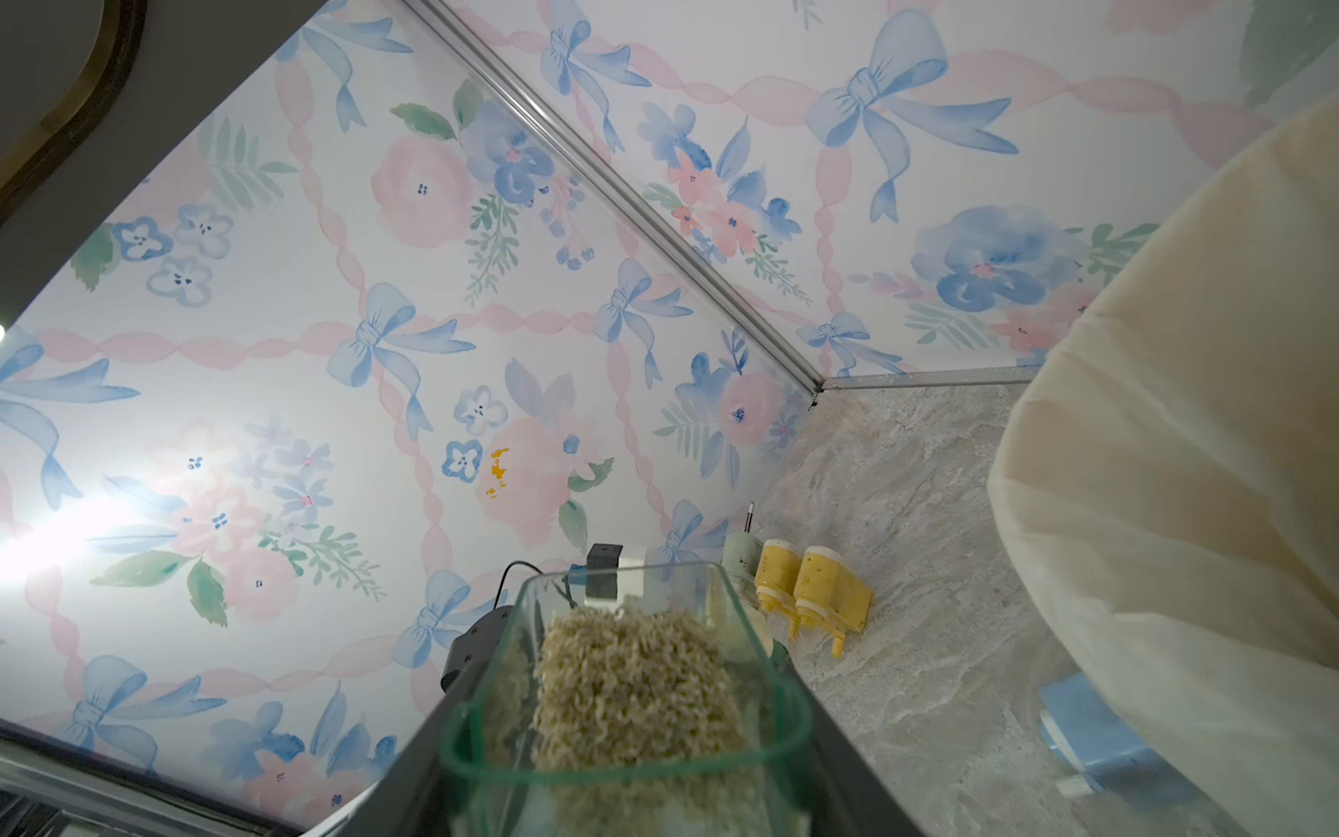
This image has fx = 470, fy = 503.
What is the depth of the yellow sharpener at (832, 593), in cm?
53.6
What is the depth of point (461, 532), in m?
0.720
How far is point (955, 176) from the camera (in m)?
0.458
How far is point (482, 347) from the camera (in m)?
0.720
